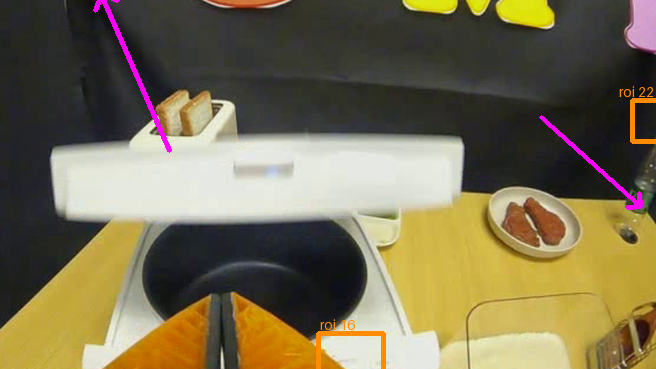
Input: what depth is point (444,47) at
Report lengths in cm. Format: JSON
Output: {"estimate_cm": 66.0}
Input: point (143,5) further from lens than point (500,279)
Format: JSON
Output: {"estimate": true}
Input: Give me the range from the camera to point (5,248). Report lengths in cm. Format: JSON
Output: {"estimate_cm": 59.6}
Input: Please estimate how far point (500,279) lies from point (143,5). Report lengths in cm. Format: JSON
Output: {"estimate_cm": 83.7}
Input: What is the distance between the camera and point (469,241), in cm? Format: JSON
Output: {"estimate_cm": 57.1}
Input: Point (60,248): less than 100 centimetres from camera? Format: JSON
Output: {"estimate": true}
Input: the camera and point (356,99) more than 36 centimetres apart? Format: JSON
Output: {"estimate": true}
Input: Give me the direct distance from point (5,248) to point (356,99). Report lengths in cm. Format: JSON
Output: {"estimate_cm": 85.2}
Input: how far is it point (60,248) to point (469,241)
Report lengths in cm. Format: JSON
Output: {"estimate_cm": 89.2}
